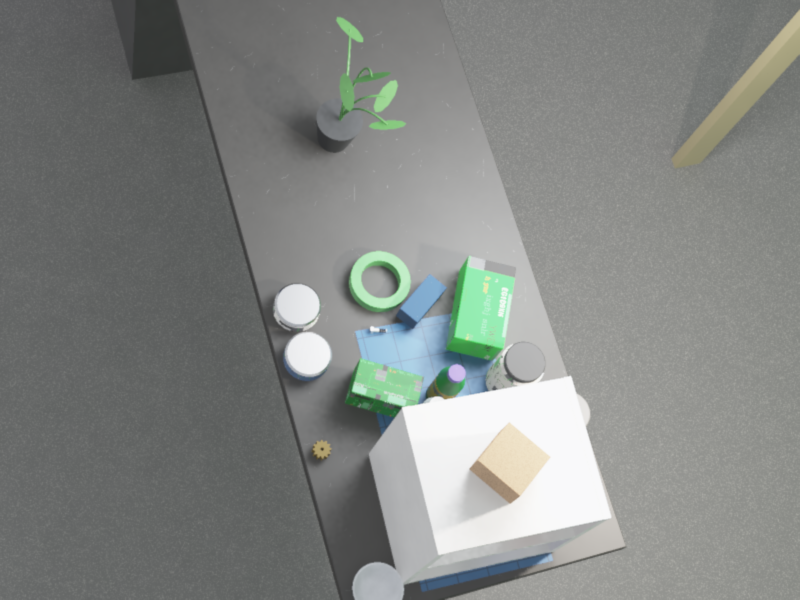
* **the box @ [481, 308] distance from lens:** 2.6 m
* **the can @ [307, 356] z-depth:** 2.5 m
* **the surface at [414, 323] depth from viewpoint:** 2.6 m
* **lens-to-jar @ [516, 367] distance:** 2.5 m
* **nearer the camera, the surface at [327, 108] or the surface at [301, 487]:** the surface at [327, 108]
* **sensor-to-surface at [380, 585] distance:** 2.4 m
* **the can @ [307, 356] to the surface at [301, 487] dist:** 1.0 m
